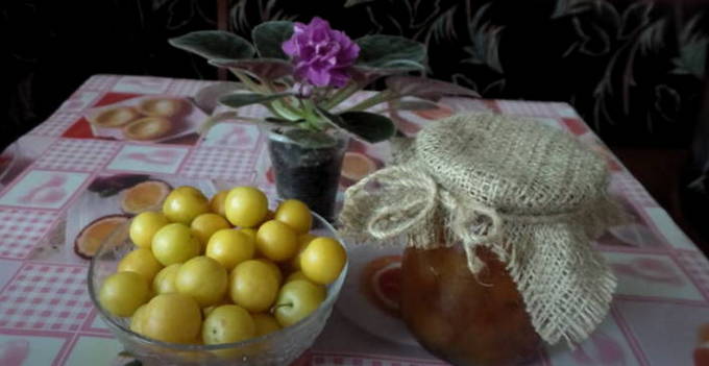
Please estimate the real-world length of the african violet plant located at 319,77, taking its longest visible dimension. I need it in mm. Leave out the unit.
Answer:
241
Compute the depth of the african violet plant located at 319,77 in camera coordinates. I need it in mm. Leave out the unit.
Answer:
652
